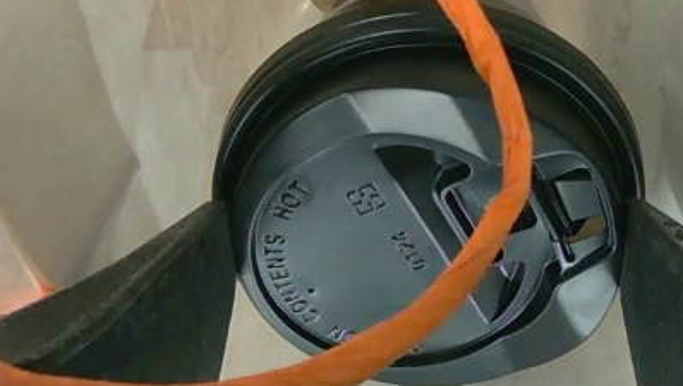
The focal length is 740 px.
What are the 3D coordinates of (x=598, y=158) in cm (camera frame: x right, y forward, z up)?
(4.7, 13.1, 0.6)

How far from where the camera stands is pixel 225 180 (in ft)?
0.483

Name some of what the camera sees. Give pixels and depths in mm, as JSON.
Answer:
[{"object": "lidded cup", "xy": [436, 225], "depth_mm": 144}]

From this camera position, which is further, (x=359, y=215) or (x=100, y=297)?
(x=359, y=215)

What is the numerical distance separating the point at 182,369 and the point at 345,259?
43 millimetres

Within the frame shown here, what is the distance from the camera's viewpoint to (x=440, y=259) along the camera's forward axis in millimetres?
149

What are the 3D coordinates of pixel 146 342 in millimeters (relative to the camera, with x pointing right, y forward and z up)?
(-25, 103, -19)

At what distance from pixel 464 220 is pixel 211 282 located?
4.8 centimetres

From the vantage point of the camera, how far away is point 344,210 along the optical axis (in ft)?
0.470

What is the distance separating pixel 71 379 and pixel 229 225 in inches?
2.42

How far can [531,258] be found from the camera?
0.143 meters

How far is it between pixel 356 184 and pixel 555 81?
0.042m

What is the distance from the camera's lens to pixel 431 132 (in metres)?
0.130

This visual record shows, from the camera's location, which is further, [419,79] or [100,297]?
[419,79]

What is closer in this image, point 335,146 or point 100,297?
point 100,297

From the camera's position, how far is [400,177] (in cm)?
13.9

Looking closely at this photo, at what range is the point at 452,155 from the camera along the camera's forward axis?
133 millimetres

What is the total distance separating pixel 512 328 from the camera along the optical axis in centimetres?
15.2
